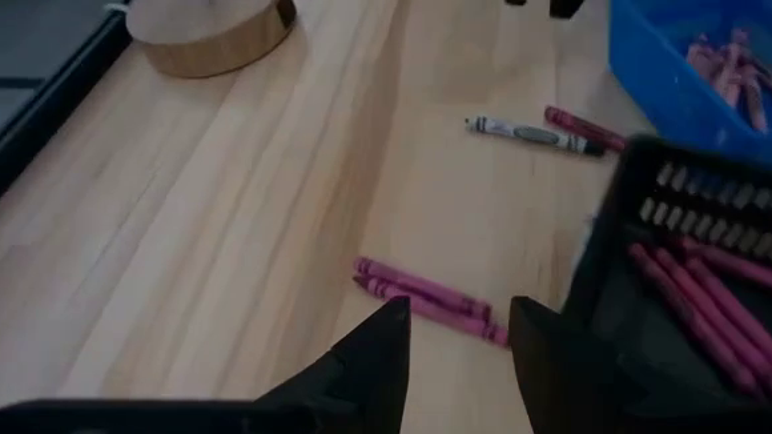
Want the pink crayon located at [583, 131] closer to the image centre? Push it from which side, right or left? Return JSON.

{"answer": "right"}

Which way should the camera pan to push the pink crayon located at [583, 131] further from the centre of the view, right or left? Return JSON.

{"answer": "left"}

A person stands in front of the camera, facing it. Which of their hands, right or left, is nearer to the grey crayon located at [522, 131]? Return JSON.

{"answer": "left"}

